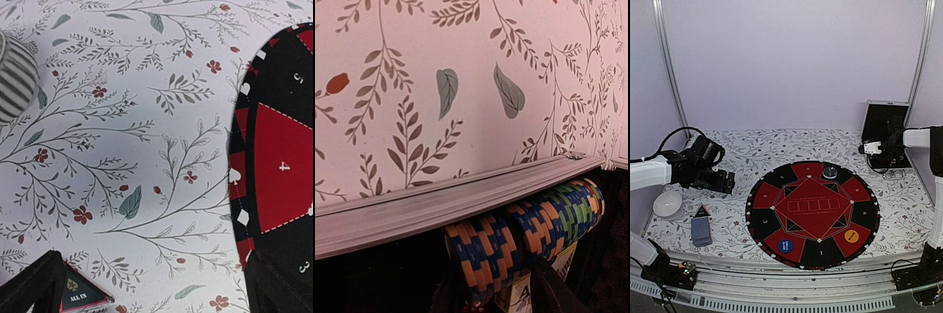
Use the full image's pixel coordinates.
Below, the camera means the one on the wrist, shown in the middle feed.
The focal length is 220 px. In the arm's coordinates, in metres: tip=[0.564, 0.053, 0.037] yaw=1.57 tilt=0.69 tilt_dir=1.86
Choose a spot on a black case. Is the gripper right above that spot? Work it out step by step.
Black case: pixel (412, 208)
Going straight down, the gripper lands at: (493, 268)
Error right in the image ≈ -0.027 m
Error up in the image ≈ 0.037 m
Image right, in the arm's axes = (cos(yaw), sin(yaw)) = (cos(1.57), sin(1.57)) = (0.001, 1.000)
Image up, in the arm's axes = (-sin(yaw), cos(yaw)) = (-1.000, 0.001)
Move = error right · image right + error up · image up = -0.027 · (0.001, 1.000) + 0.037 · (-1.000, 0.001) = (-0.037, -0.027) m
Target = tip + move = (0.564, 0.053) + (-0.037, -0.027) = (0.527, 0.026) m
Length of the move = √((-0.037)² + (-0.027)²) = 0.046 m
Lined up (within 0.02 m)? 0.046 ≥ 0.02, so no
